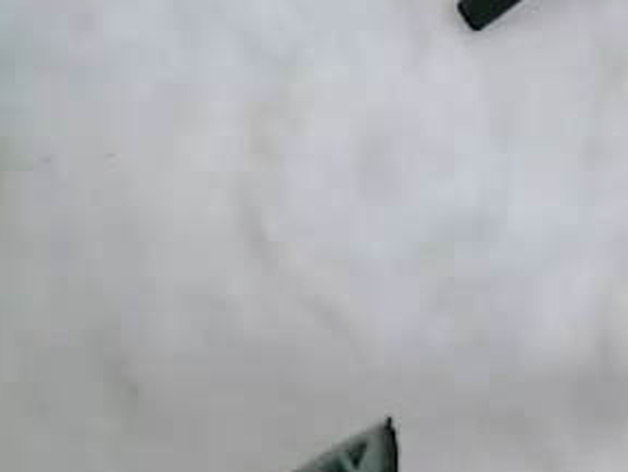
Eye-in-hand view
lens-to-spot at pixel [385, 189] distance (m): 0.129
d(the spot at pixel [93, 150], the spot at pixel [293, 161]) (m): 0.027
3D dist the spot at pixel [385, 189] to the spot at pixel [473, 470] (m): 0.039
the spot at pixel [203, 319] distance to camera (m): 0.135
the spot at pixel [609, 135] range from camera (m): 0.122
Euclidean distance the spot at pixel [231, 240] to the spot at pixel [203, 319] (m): 0.011
